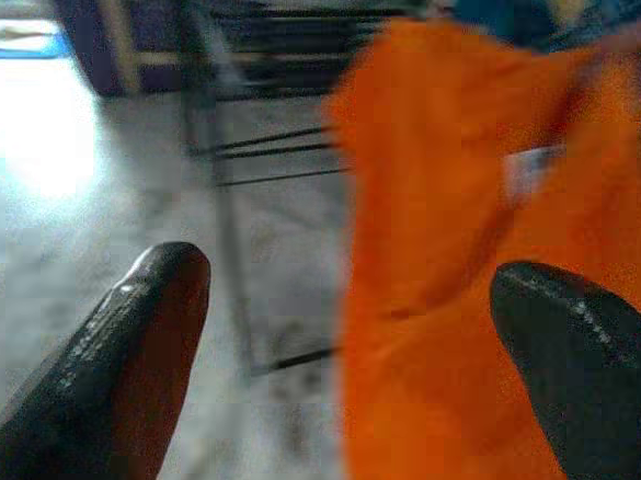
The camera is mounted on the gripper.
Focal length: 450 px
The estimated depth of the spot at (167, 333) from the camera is 7.3cm.
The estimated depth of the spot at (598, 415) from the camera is 6.5cm.
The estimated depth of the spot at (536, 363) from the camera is 8.3cm.
